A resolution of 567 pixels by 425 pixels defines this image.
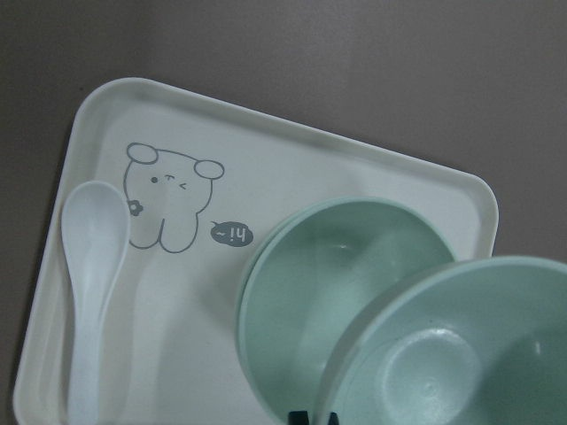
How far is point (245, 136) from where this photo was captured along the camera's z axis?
270 millimetres

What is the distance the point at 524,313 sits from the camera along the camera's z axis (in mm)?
185

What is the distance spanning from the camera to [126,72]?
0.246 m

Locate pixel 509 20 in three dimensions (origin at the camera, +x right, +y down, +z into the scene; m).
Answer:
(0.183, -0.157, 0.331)

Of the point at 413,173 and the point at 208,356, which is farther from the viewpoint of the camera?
the point at 413,173

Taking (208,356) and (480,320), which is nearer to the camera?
(480,320)

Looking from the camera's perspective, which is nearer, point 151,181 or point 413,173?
point 151,181

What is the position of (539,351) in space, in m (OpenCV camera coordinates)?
(0.117, 0.063, 0.188)

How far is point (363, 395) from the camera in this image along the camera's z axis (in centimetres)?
18.9

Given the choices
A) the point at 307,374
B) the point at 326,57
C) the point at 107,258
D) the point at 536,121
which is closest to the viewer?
the point at 107,258

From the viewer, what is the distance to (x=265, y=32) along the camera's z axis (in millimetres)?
270

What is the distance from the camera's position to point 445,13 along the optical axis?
0.312m

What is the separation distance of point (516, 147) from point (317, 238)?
7.94 inches

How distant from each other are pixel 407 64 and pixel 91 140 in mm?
224

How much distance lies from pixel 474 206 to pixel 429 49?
0.127 metres

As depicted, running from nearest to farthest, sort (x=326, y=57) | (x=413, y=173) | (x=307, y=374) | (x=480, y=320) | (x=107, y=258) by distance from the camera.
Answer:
(x=480, y=320) < (x=107, y=258) < (x=307, y=374) < (x=326, y=57) < (x=413, y=173)

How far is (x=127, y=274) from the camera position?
0.251 m

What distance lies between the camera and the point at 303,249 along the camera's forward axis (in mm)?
261

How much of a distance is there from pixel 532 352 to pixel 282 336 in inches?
5.33

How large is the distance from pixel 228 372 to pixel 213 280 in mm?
63

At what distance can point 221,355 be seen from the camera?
272 mm

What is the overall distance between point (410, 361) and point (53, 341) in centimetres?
19.9

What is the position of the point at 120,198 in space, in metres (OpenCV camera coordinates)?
(-0.091, -0.009, 0.230)
